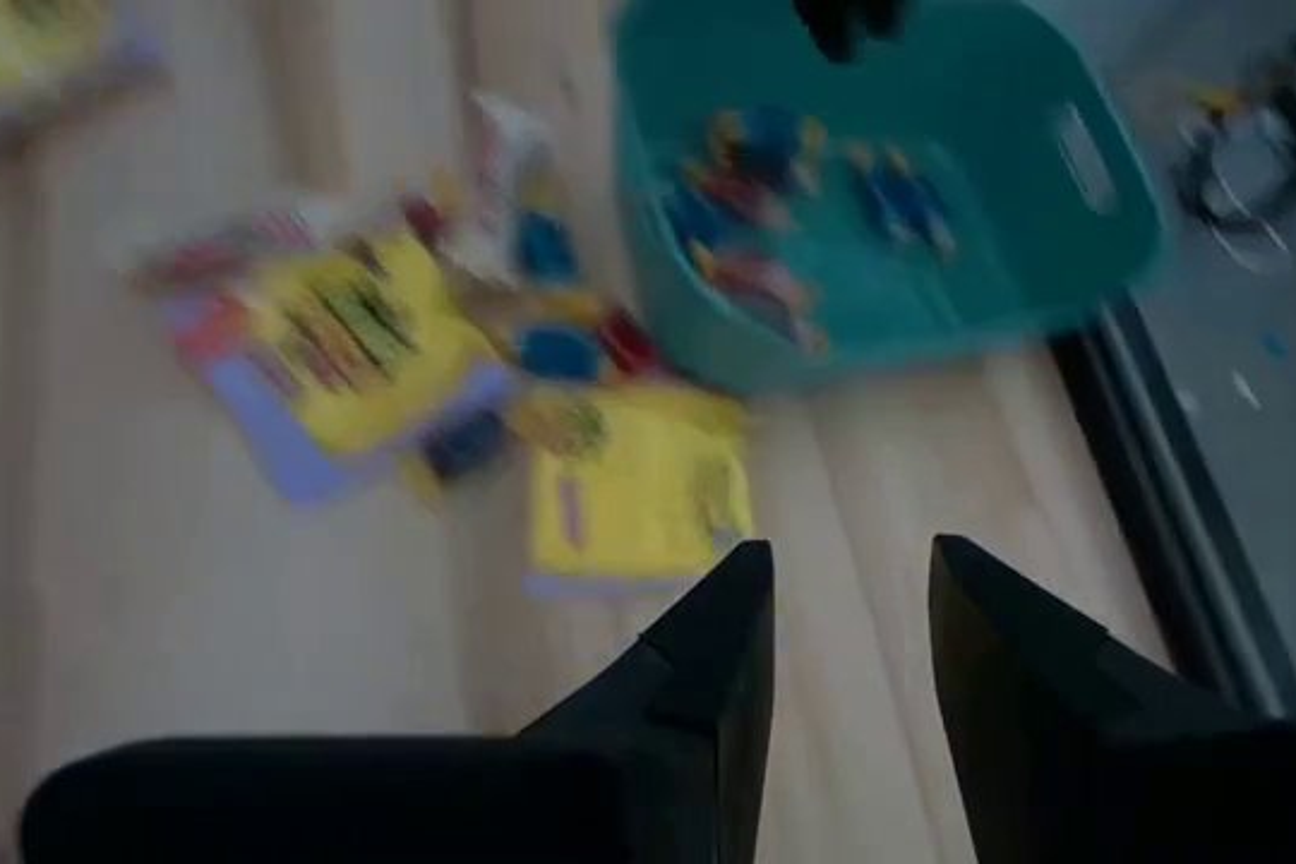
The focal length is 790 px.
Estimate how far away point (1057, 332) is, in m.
0.368
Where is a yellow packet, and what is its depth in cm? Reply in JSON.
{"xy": [380, 349], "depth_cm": 26.2}
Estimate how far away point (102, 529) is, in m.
0.230
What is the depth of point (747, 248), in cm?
32.8
